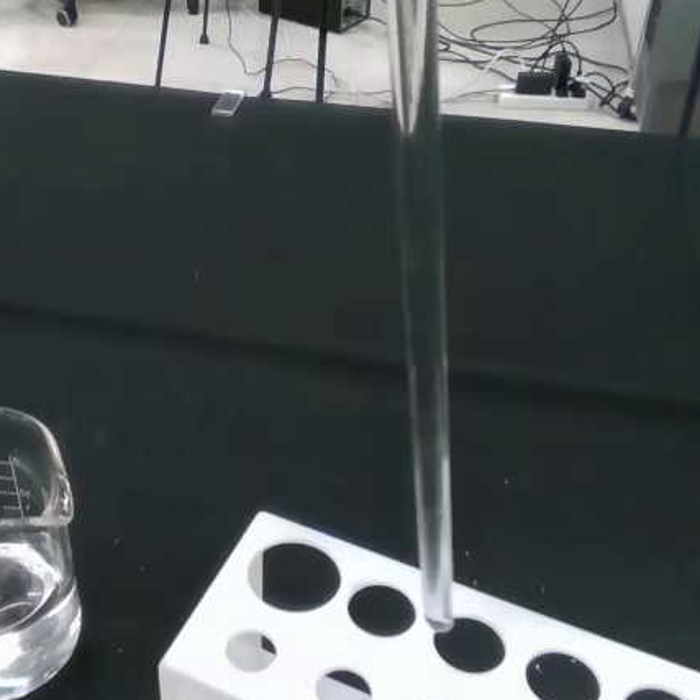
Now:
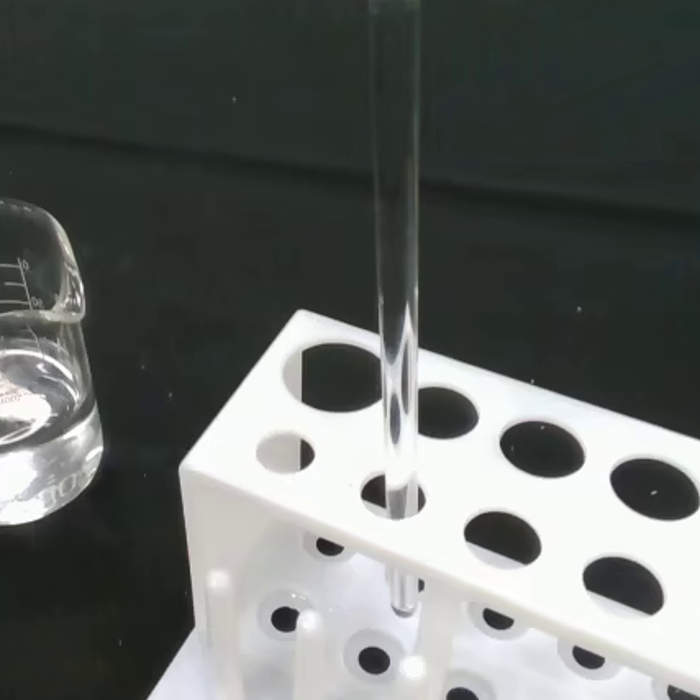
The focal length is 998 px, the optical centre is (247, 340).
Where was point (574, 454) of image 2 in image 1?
[496, 649]
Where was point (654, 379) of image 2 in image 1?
[576, 550]
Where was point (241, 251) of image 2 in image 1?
[206, 425]
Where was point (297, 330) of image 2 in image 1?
[260, 531]
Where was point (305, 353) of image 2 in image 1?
[266, 551]
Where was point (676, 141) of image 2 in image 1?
[592, 320]
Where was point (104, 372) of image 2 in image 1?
[81, 547]
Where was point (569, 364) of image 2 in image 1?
[501, 536]
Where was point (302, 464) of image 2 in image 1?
[265, 661]
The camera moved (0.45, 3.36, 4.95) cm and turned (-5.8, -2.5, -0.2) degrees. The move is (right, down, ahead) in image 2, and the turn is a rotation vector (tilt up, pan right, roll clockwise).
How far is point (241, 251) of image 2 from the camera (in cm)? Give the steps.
In image 1: (206, 425)
Lens distortion: small
With the camera's turn undone = (206, 425) rotated by (5.8, 2.5, 0.2) degrees = (250, 324)
Disparity in y = 324 - 251 = 73 px
Pixels from centre = 324 - 340 = -16 px
Depth = (focal length * move down - pixels from centre * move ahead) / disparity = (998 * 3.36 - (-16) * 4.95) / 73 = (3353.28 - (-79.2)) / 73 = 3432.48 / 73 = 47.0 cm
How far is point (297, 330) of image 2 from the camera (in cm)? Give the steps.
In image 1: (260, 531)
Lens distortion: small
With the camera's turn undone = (260, 531) rotated by (5.8, 2.5, 0.2) degrees = (303, 428)
Disparity in y = 428 - 330 = 98 px
Pixels from centre = 428 - 340 = 88 px
Depth = (focal length * move down - pixels from centre * move ahead) / disparity = (998 * 3.36 - 88 * 4.95) / 98 = (3353.28 - 435.6) / 98 = 2917.68 / 98 = 29.8 cm
